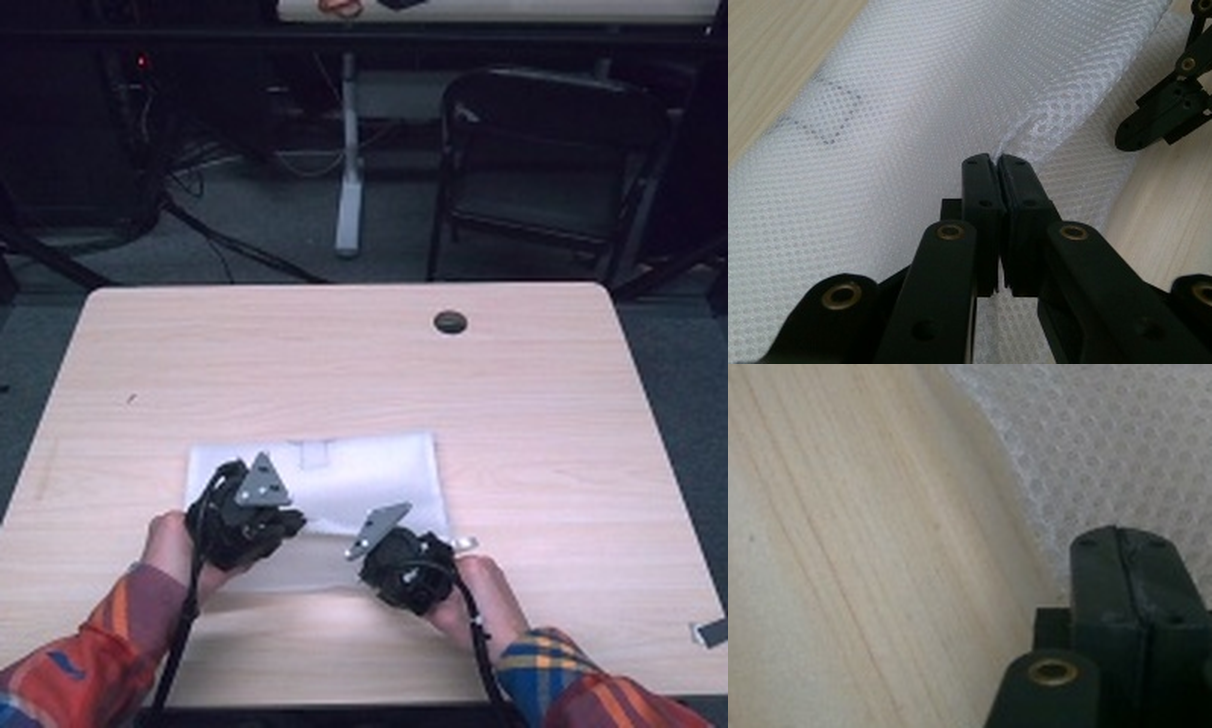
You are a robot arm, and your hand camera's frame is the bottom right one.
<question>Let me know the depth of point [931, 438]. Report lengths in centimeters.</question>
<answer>12.1 centimeters</answer>
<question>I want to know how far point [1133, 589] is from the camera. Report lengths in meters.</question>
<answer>0.072 meters</answer>
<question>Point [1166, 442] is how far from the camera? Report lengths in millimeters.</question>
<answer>102 millimeters</answer>
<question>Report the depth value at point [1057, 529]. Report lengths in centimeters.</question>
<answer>10.4 centimeters</answer>
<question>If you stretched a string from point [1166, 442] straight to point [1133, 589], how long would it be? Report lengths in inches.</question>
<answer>1.6 inches</answer>
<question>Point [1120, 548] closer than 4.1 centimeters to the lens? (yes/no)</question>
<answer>no</answer>
